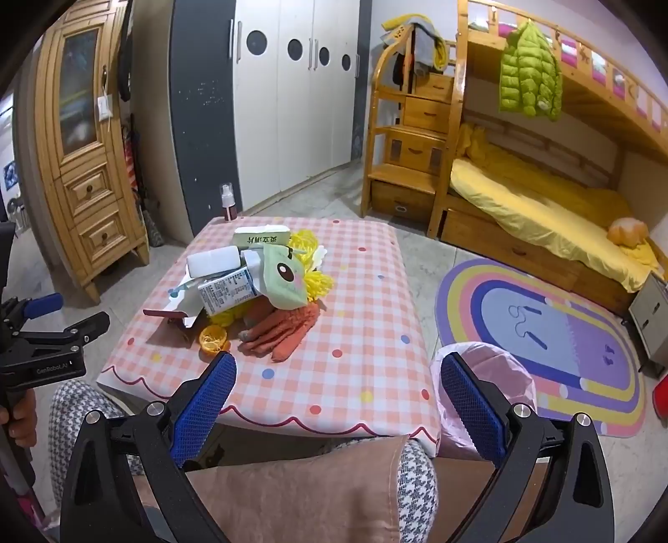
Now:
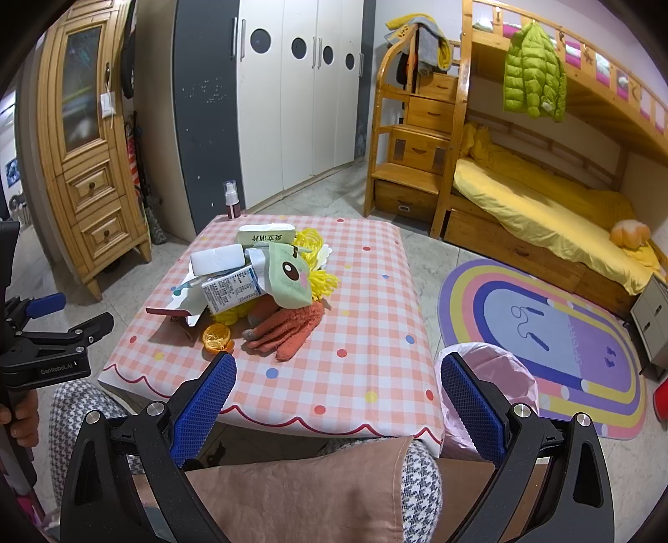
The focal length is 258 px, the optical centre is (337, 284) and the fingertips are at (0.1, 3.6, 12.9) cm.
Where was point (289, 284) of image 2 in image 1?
[284, 285]
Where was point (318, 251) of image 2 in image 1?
[314, 252]
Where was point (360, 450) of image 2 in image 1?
[356, 450]
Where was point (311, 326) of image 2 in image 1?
[307, 327]
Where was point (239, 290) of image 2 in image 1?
[235, 291]
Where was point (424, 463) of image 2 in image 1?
[419, 462]
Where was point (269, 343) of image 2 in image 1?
[265, 344]
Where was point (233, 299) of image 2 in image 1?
[228, 301]
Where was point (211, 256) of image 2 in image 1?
[207, 258]
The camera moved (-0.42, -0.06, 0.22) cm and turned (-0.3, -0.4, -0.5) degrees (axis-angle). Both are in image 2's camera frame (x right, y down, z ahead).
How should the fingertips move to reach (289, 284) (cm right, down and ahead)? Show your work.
In image 1: (284, 285)
Lens distortion: small
With the camera's turn undone = (284, 285) rotated by (0.3, 0.4, 0.5) degrees = (286, 283)
Parallax in x = 286 - 289 = -3 px, too small to triangulate
Estimated depth: about 28.4 cm
Right of the camera = (x - centre x) * depth / focal length = (289 - 337) * 28.4 / 258 = -5.3 cm
Down from the camera = (y - centre y) * depth / focal length = (284 - 284) * 28.4 / 258 = 0.0 cm
From the fingertips = (right, down, depth) - fingertips = (-5.3, 0.0, 28.4) - (0.1, 3.6, 12.9) = (-5.4, -3.6, 15.5) cm
Between the fingers? no
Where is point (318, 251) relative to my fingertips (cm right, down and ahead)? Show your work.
In image 1: (314, 252)
Lens distortion: small
With the camera's turn undone = (314, 252) rotated by (0.3, 0.4, 0.5) degrees = (316, 250)
Parallax in x = 316 - 318 = -2 px, too small to triangulate
Estimated depth: about 38.2 cm
Right of the camera = (x - centre x) * depth / focal length = (318 - 337) * 38.2 / 258 = -2.8 cm
Down from the camera = (y - centre y) * depth / focal length = (251 - 284) * 38.2 / 258 = -4.9 cm
From the fingertips = (right, down, depth) - fingertips = (-2.8, -4.9, 38.2) - (0.1, 3.6, 12.9) = (-2.9, -8.5, 25.3) cm
Between the fingers? no
